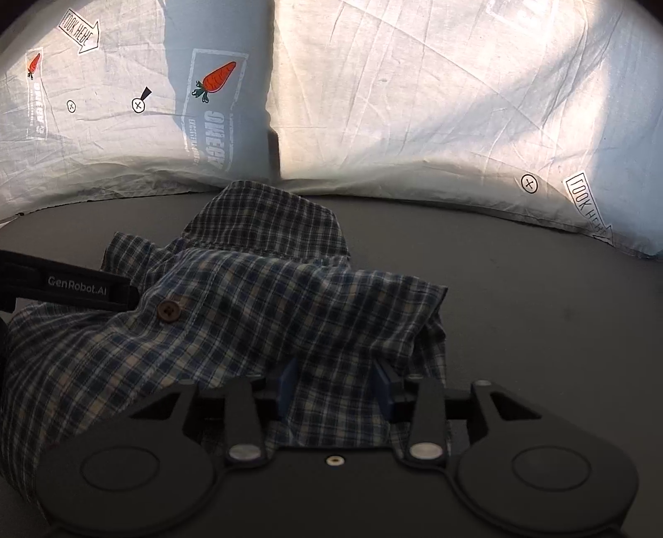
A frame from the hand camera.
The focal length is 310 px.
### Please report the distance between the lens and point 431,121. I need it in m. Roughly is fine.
0.32

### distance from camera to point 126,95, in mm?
315

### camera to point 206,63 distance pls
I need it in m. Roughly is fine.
0.29

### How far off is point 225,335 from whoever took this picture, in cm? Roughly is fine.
14

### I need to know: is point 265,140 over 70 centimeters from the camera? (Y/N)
N

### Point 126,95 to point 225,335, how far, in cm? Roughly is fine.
44

